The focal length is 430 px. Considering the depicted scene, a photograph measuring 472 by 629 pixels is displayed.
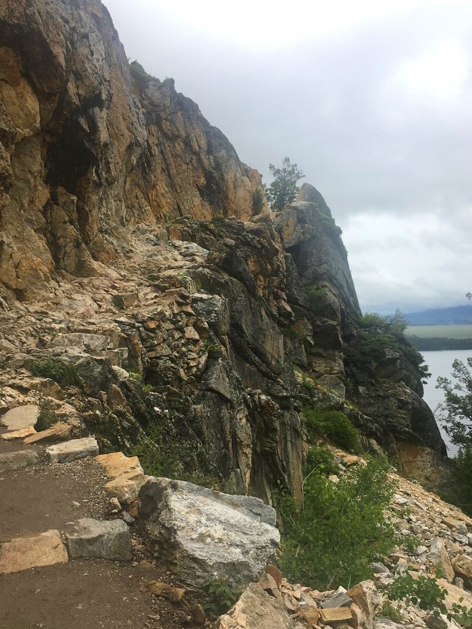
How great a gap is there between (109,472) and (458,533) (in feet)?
41.3

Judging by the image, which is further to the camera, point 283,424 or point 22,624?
point 283,424

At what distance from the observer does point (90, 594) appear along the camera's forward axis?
3.29 meters

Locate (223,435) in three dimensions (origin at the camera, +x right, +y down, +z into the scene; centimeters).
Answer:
(-32, 302, 1051)

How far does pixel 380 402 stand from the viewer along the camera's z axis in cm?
2650

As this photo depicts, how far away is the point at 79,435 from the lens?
20.9ft

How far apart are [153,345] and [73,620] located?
7.58 meters

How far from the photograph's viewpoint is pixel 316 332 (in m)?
28.7

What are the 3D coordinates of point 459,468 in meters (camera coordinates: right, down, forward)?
(10.65, 7.36, 20.16)

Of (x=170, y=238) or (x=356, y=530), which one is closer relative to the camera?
(x=356, y=530)

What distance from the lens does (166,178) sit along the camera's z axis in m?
22.4

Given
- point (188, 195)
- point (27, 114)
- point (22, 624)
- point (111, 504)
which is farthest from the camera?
point (188, 195)

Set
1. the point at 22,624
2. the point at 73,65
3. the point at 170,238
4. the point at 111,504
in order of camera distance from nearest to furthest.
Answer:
1. the point at 22,624
2. the point at 111,504
3. the point at 73,65
4. the point at 170,238

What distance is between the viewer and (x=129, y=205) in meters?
18.4

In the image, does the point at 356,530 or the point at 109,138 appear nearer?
the point at 356,530

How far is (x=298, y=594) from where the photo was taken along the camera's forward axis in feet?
13.1

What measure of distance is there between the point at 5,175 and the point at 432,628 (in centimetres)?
1100

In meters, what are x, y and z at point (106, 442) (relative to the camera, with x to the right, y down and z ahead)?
(-2.12, 2.09, 6.84)

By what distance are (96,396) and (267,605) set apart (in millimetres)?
4940

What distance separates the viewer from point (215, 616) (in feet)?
10.7

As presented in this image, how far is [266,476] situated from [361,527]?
701 cm

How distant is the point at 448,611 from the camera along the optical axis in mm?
5268

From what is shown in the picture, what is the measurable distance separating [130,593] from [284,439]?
1123cm
